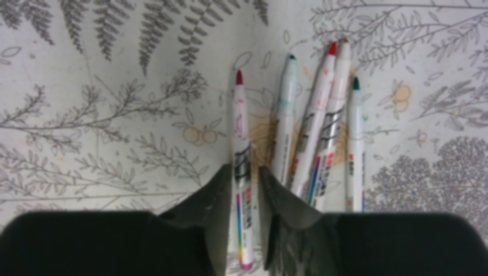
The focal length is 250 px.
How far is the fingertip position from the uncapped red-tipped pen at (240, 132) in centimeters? about 2.5cm
